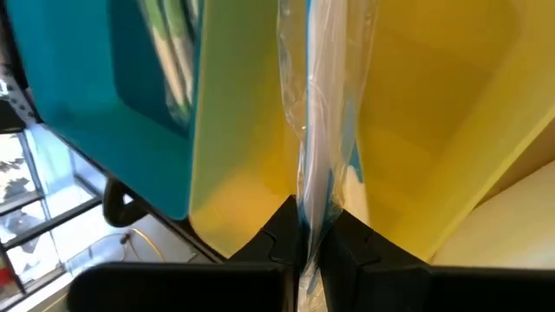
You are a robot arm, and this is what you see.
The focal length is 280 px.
Q: What's the depth to the point at (x=27, y=63)? In inches, please.
A: 8.9 inches
Q: Need depth of the point at (x=210, y=17) from the camera. In inches, please.
A: 4.8 inches
Q: Let me know the depth of the point at (x=144, y=78). In inches, please.
A: 10.2 inches
Q: In this picture, how far from the camera is the point at (x=194, y=169)? In inches, please.
A: 6.6 inches
Q: What's the z-distance of the point at (x=162, y=41) from the camera? In inches, please.
A: 8.4 inches
